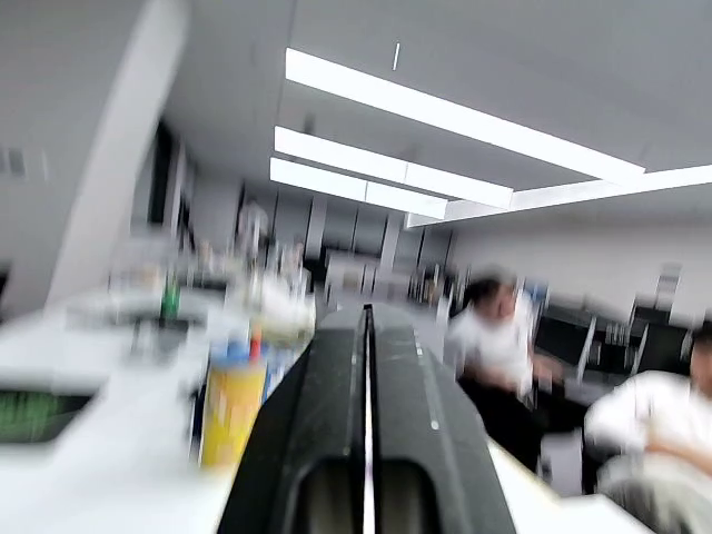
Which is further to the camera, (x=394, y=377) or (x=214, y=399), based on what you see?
(x=214, y=399)

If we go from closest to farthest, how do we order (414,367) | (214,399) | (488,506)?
(488,506) → (414,367) → (214,399)

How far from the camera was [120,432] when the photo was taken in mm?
587

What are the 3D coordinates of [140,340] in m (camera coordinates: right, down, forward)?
(-0.577, 0.128, 0.875)

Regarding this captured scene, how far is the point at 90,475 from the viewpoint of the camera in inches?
18.85

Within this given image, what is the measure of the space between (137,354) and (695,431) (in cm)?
160.8

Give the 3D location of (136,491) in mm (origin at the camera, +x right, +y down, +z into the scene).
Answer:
(-314, 275, 464)

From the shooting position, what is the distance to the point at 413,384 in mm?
64

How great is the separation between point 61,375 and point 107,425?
25.7 centimetres

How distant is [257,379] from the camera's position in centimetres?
49.8

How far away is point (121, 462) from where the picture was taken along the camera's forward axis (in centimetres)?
51.4

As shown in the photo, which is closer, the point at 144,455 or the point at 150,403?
the point at 144,455

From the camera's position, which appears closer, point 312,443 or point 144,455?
point 312,443

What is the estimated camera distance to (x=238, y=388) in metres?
0.483

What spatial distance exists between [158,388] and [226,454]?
0.360m

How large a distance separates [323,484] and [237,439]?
52.3 centimetres

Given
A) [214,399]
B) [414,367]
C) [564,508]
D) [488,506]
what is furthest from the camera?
[564,508]

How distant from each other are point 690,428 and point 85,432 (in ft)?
4.980

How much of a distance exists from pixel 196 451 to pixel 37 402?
0.346 metres

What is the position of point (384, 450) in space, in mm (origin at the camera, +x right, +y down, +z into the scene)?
(3, 25, 53)

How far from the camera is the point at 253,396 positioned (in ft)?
1.643

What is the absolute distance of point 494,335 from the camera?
1531mm

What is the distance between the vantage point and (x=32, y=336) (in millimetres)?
914
